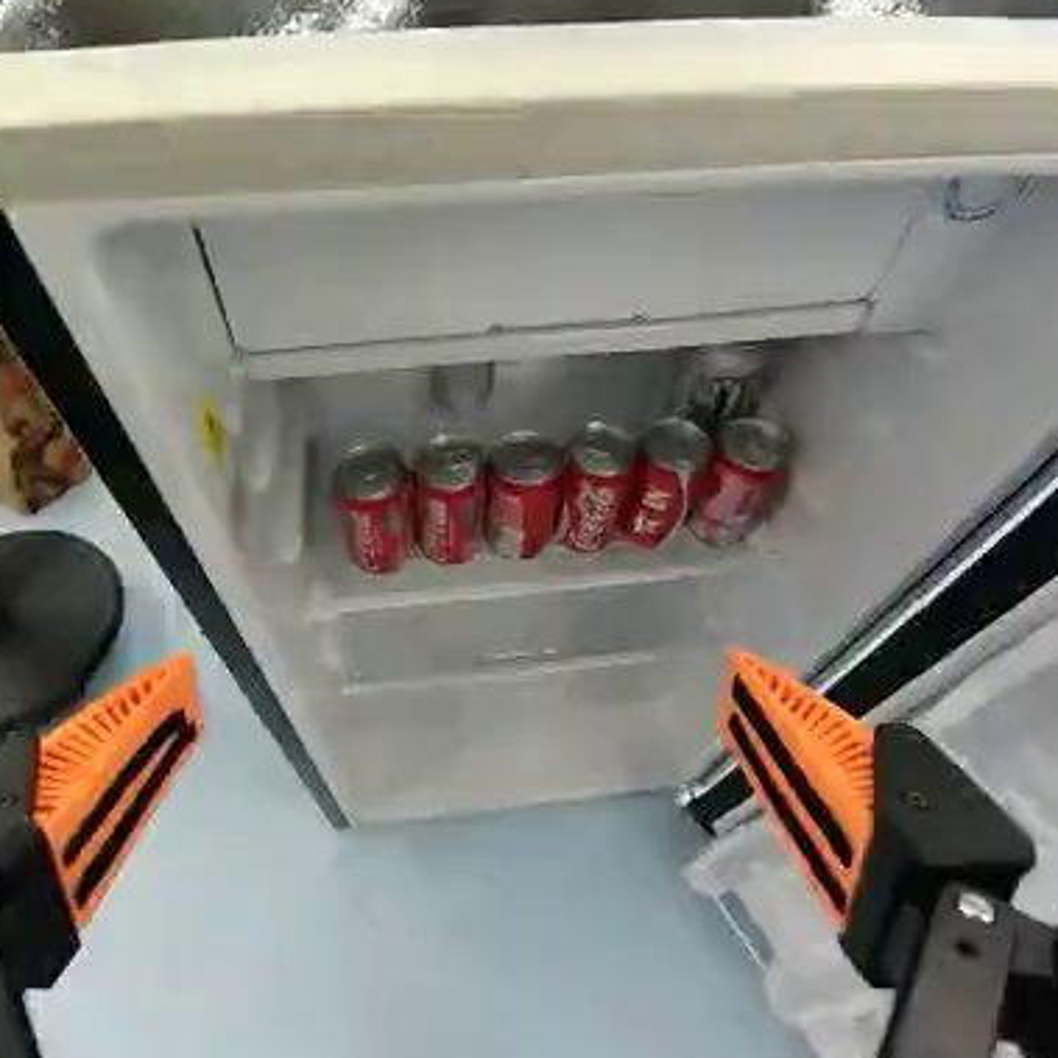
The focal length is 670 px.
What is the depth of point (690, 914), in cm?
74.0
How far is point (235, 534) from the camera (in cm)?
34.8
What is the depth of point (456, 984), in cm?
70.0
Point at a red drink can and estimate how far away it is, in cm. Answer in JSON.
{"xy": [448, 467], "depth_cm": 49.2}
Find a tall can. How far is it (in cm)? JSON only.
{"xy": [735, 489], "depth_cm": 50.7}
